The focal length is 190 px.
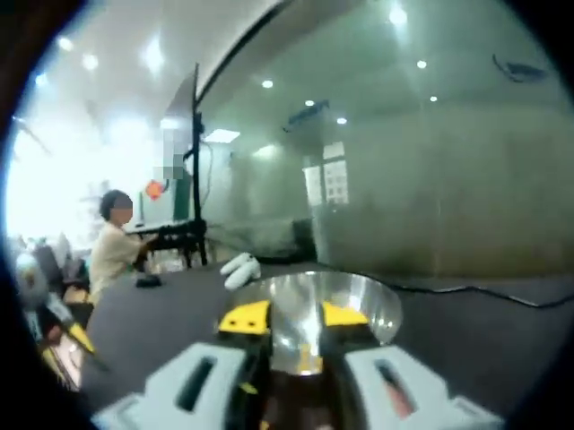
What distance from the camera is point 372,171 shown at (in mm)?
472

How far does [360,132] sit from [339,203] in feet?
0.748

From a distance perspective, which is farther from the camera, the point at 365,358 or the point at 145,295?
the point at 145,295

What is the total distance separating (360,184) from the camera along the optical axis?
50.6 cm

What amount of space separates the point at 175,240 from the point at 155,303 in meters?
1.366

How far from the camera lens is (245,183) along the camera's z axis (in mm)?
958

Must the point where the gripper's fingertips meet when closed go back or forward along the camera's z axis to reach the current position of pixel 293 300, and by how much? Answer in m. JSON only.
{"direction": "forward", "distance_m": 0.114}

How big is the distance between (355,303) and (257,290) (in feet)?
0.430

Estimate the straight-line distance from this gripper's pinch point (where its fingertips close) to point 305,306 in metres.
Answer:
0.127

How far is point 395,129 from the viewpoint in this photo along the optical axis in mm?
399

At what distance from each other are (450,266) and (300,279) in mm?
373

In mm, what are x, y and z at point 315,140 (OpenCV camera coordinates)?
(70, -259, 600)

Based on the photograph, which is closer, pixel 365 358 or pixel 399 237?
pixel 365 358

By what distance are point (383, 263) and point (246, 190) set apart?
74.4cm

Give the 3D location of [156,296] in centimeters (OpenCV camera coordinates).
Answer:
(-35.6, 20.7, 35.9)

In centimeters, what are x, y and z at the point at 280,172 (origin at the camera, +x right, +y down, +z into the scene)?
(-5.7, -18.0, 74.9)

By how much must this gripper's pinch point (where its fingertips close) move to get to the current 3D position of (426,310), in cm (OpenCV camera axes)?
(22.2, 11.1, 11.6)

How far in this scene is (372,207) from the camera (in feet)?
1.600

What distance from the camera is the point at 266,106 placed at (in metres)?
0.758

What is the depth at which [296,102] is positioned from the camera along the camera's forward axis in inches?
24.86

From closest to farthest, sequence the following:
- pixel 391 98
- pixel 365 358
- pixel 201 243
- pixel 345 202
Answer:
pixel 365 358 → pixel 391 98 → pixel 345 202 → pixel 201 243

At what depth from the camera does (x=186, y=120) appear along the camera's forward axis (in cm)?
55.3

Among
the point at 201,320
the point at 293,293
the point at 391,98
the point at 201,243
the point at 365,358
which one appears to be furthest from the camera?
the point at 201,243

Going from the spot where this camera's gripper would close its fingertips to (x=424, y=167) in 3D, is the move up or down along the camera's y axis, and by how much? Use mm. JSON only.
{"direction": "up", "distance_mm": 174}

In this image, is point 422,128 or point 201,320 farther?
point 422,128

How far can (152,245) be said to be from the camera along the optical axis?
1335 mm

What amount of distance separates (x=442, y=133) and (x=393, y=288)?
378 millimetres
